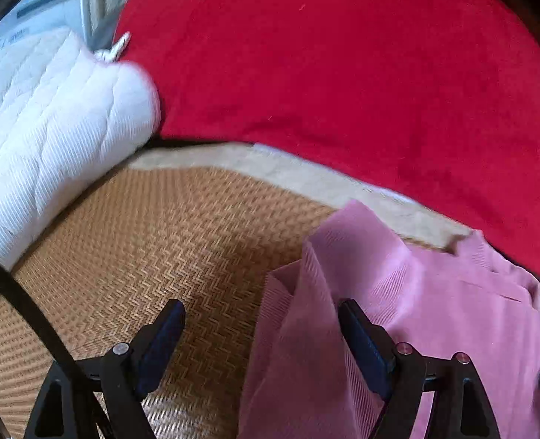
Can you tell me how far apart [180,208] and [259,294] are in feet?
0.323

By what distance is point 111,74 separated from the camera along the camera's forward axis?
7.62 inches

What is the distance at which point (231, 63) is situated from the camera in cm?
21.3

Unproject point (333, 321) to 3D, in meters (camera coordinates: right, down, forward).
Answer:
(0.031, 0.048, 0.098)

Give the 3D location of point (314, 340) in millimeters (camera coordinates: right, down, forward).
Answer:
(22, 56, 94)

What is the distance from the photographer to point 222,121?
0.735ft

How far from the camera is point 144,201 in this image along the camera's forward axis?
190 mm

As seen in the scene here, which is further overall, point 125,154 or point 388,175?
point 125,154

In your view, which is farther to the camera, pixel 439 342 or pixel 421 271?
pixel 421 271

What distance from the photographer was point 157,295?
13.1 cm

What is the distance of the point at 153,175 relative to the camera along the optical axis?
21.6 cm

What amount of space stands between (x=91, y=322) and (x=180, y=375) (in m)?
0.077

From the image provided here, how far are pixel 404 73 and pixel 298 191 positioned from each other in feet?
0.619

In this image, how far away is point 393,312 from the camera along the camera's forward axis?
0.112 metres

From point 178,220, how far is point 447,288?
21.0cm

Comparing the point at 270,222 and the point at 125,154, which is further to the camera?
the point at 125,154

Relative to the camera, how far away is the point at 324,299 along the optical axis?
105 millimetres

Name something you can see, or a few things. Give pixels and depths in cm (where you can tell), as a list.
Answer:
- woven mat [157, 246]: 15.6 cm
- white quilted blanket [38, 134]
- red blanket [335, 78]: 19.6 cm
